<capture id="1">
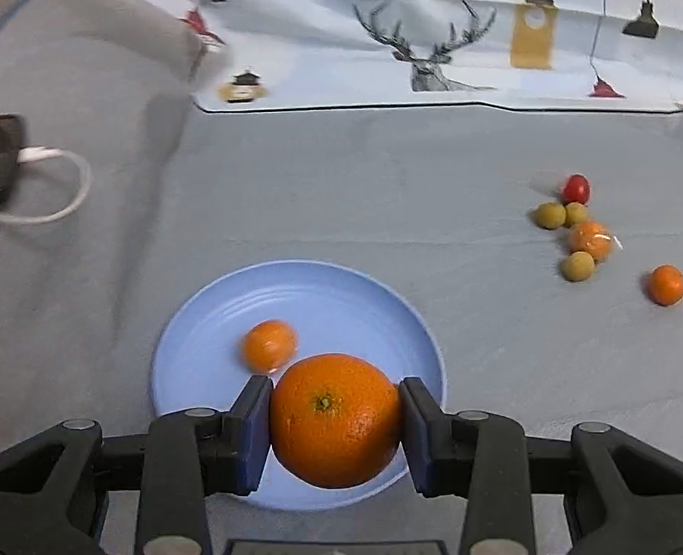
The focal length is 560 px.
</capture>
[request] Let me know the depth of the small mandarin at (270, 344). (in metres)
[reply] 0.374 m
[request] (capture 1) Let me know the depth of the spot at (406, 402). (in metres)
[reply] 0.130 m
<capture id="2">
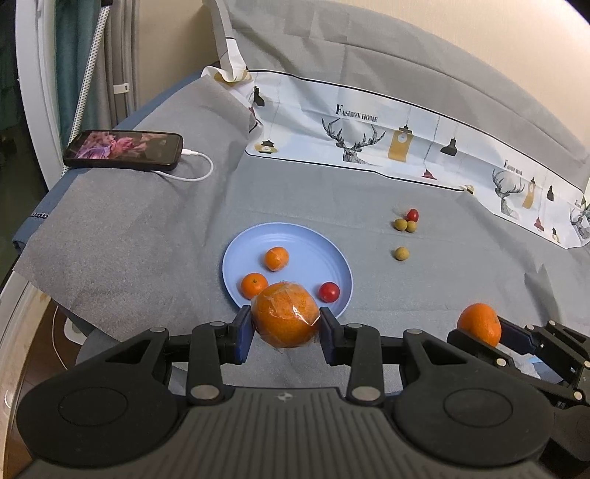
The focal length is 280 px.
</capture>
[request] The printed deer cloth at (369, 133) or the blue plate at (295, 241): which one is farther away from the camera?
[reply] The printed deer cloth
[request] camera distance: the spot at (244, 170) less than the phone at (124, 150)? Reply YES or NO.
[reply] NO
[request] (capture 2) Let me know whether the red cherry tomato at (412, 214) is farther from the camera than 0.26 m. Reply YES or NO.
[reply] YES
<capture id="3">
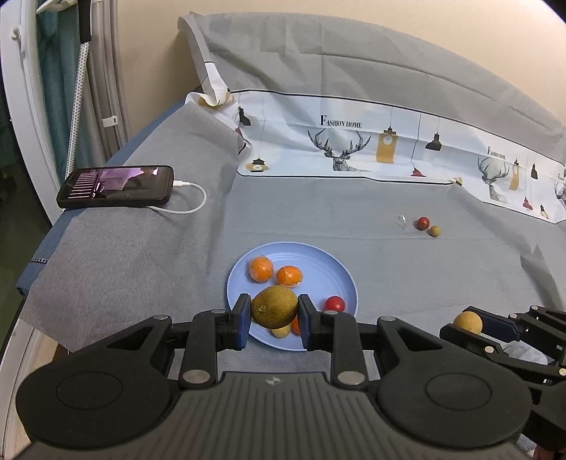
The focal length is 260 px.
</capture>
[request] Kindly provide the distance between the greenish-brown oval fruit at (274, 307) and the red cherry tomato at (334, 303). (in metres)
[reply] 0.268 m
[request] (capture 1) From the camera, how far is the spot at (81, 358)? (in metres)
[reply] 0.319 m
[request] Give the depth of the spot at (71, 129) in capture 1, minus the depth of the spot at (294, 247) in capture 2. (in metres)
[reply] -0.103 m
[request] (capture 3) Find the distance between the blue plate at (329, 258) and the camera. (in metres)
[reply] 0.439 m
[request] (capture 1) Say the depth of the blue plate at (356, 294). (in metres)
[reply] 0.428 m
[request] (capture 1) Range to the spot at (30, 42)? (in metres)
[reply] 0.358 m
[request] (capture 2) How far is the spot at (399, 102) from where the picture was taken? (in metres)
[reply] 0.652 m
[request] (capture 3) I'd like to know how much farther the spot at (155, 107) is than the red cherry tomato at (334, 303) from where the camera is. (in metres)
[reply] 0.475 m
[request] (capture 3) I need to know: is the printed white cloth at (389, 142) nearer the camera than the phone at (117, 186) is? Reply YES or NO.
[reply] NO
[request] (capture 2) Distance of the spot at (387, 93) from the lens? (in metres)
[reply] 0.640 m
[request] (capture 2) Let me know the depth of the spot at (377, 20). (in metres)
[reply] 0.522 m
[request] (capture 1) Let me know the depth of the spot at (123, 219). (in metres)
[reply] 0.391 m
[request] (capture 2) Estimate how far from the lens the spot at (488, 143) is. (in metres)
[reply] 0.664 m
